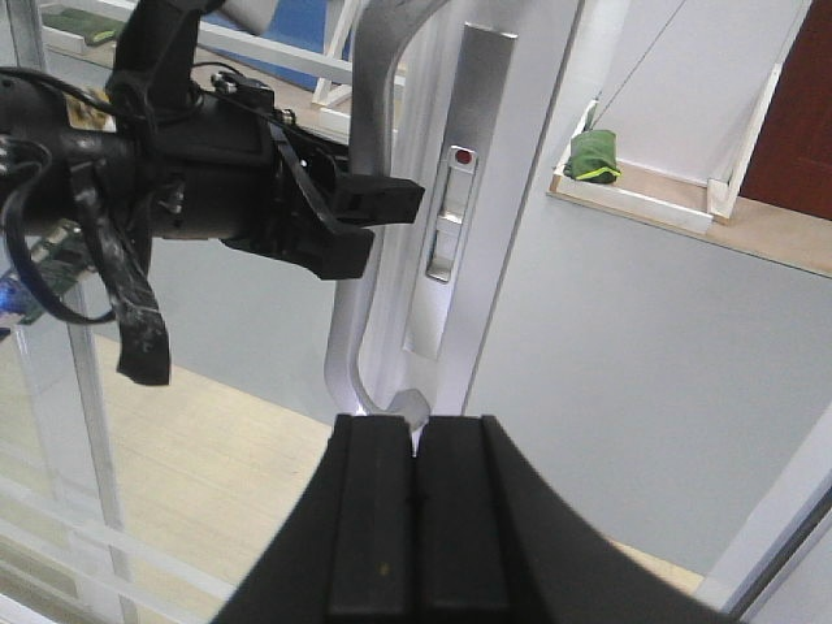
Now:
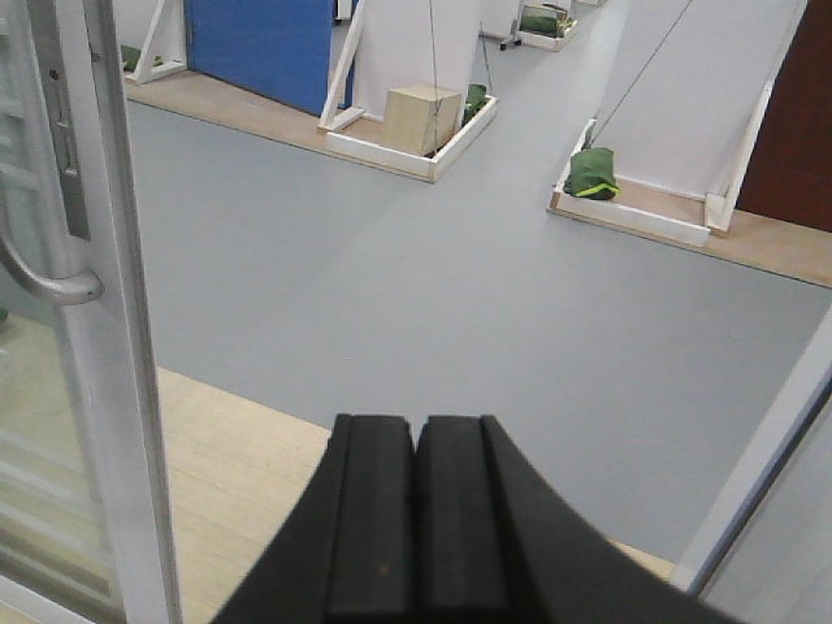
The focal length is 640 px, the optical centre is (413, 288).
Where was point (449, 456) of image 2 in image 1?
on the gripper
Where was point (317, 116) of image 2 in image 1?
[311, 91]
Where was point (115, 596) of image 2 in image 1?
[80, 596]
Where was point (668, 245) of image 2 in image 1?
[670, 231]
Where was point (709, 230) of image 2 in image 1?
[711, 217]
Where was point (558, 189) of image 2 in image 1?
[558, 171]
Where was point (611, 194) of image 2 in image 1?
[612, 178]
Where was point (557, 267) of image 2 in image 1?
[555, 253]
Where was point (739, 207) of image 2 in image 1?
[742, 194]
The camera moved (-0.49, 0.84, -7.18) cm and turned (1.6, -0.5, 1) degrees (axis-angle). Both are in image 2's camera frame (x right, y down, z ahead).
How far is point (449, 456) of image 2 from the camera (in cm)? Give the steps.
Same point in image 1: it moves with the camera, so can't triangulate
Depth by eye ≈ 10.0 cm
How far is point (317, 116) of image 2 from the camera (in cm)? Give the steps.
Same point in image 1: (311, 91)
Lens distortion: small
Without the rotation = (311, 91) rotated by (-1.6, 0.5, -1) degrees = (314, 112)
Shift in y = 112 - 116 = -4 px, too small to triangulate
Depth by eye ≈ 312.4 cm
